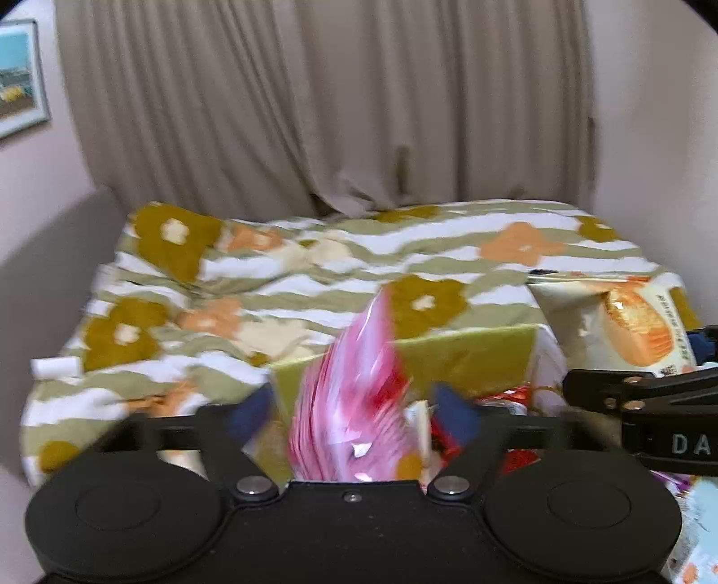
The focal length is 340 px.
> How far away from the viewer does the surface at (487,133) sit?
[A] 164.9 cm
[B] 110.4 cm
[B]
> How far away from the viewer does the surface at (209,426) sit?
[A] 8.6 cm
[B] 6.0 cm
[C] 12.2 cm
[D] 4.3 cm
[A]
> How far away from the viewer does the surface at (580,123) sit?
[A] 192.8 cm
[B] 98.4 cm
[B]
> How far away from the viewer does the surface at (459,472) sit?
[A] 14.5 cm
[B] 21.5 cm
[C] 6.5 cm
[D] 9.7 cm
[C]
> How far away from the viewer does the surface at (395,171) sit?
[A] 53.5 cm
[B] 114.6 cm
[B]
> How far away from the viewer does the surface at (114,161) sit?
[A] 103.2 cm
[B] 179.6 cm
[A]
> Estimate the camera's range to the surface at (400,249).
[A] 97.5 cm
[B] 137.5 cm
[A]
